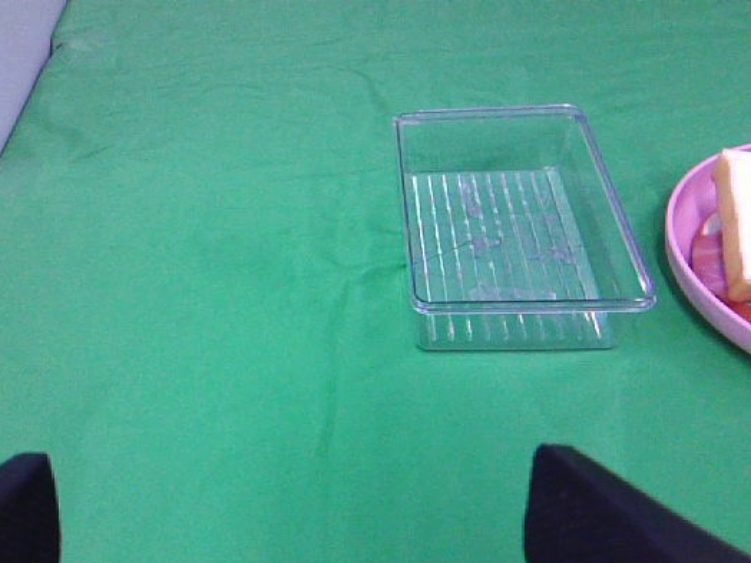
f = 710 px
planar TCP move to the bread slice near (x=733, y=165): 28.2 cm right, 0.0 cm up
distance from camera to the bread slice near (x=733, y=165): 44.6 cm
